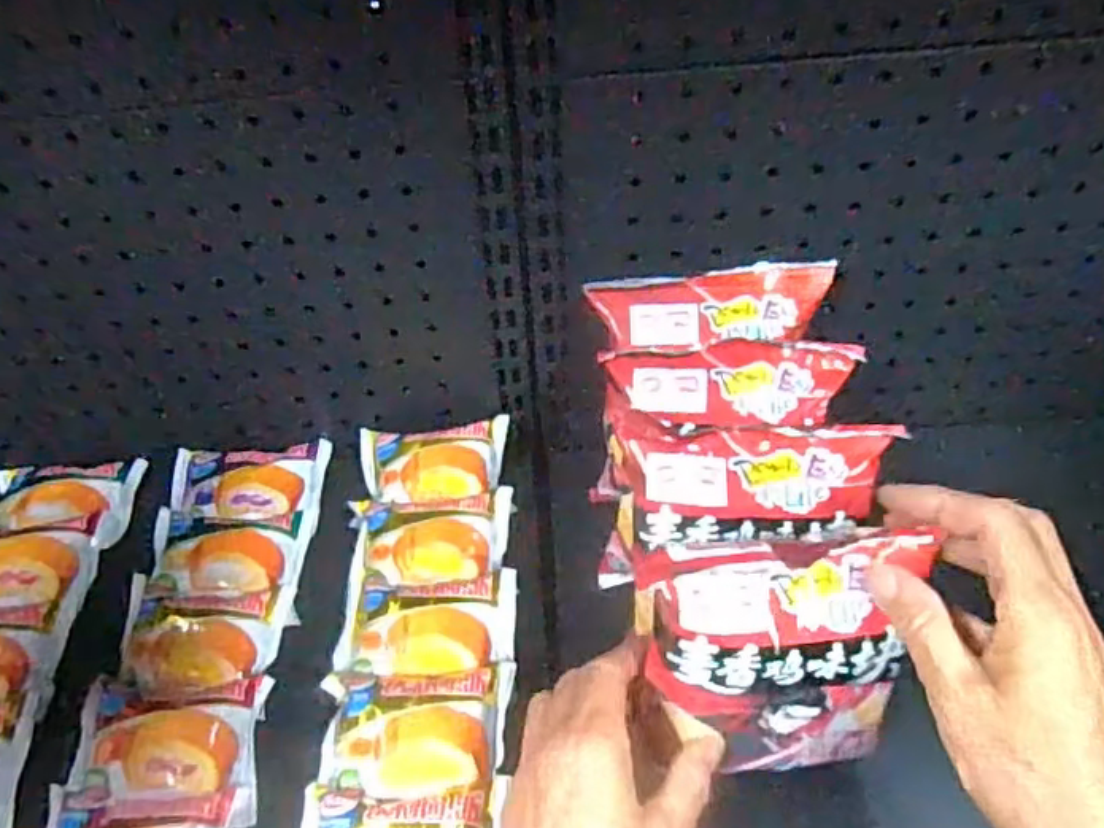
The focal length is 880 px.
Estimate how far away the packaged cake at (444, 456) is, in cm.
59.7
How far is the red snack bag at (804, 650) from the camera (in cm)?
39.6
